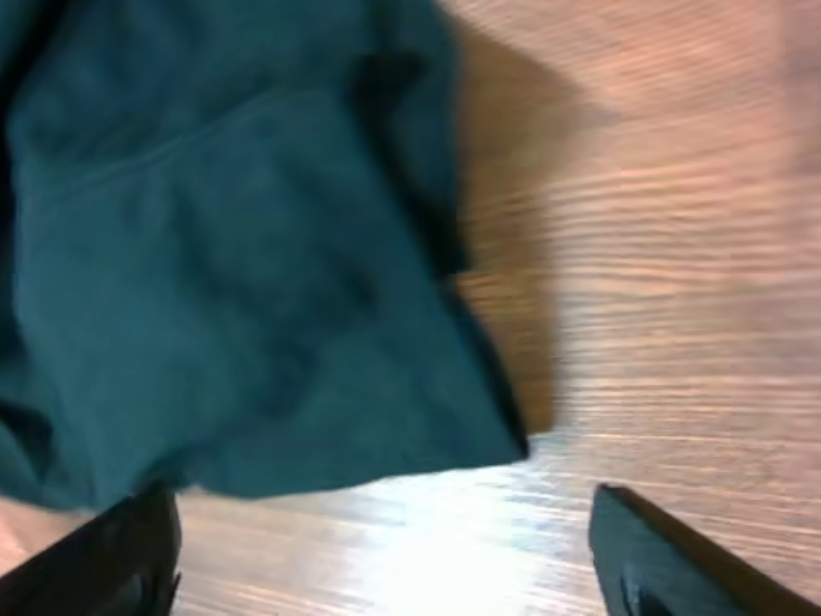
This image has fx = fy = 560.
[request] Can you see if the dark fabric at column 171, row 242 is left of the fingertips? (Y/N)
[reply] Y
[request] Along the gripper's forward direction, how far do the fingertips have left to the dark fabric at column 171, row 242? Roughly is fine.
[reply] approx. 4 inches
[request] Which direction, up or down in its own view, must the hand go to point right at the dark fabric at column 171, row 242?
[reply] up
